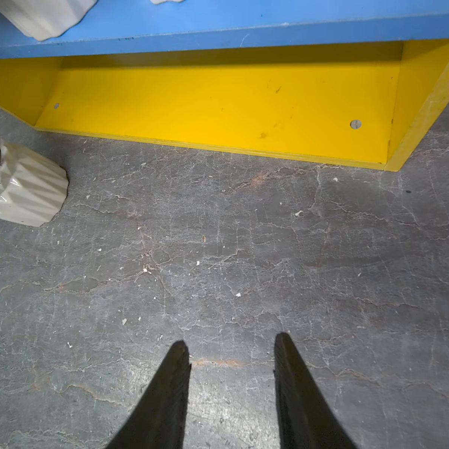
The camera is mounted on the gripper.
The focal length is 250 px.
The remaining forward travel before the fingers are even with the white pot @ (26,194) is 8.6in.
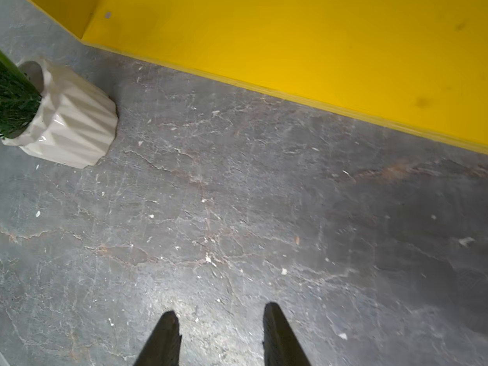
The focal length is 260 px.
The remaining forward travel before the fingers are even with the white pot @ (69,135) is 7.2in.
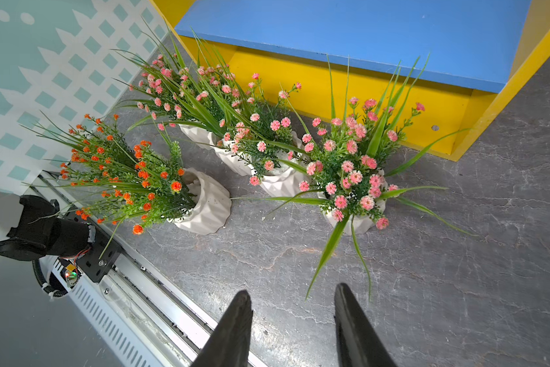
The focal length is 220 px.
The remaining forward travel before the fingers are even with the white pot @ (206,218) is 8.8in.
